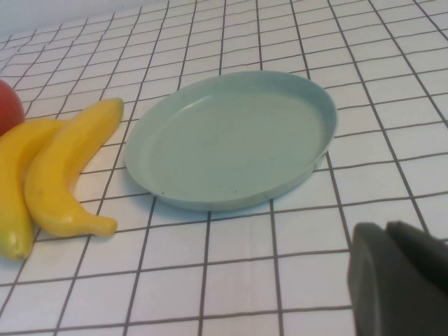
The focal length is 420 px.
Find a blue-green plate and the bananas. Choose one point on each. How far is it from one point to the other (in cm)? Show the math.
Blue-green plate: pixel (231, 140), depth ≈ 40.7 cm
Bananas: pixel (59, 169), depth ≈ 37.6 cm
Offset in the image plane ≈ 15.4 cm
Depth offset = 40.7 - 37.6 = 3.1 cm
Total distance = √(offset in the image plane² + depth offset²) = √(15.4² + 3.1²) = 15.7 cm
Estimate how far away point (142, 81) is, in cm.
54.9
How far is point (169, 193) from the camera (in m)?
0.368
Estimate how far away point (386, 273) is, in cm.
8.3
